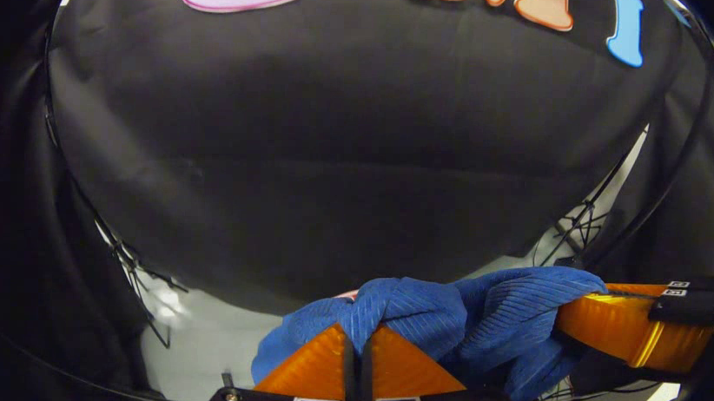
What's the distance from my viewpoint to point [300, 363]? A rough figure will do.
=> The estimated depth of point [300, 363] from the camera is 10 cm.
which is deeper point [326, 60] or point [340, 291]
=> Seen from the camera, of point [326, 60] and point [340, 291] the further one is point [340, 291].
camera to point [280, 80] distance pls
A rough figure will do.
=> The distance from the camera to point [280, 80] is 37 cm.
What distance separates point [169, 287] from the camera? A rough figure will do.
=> Along the camera's viewing axis, point [169, 287] is 92 cm out.
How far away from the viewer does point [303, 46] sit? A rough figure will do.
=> In camera coordinates, point [303, 46] has a depth of 34 cm.
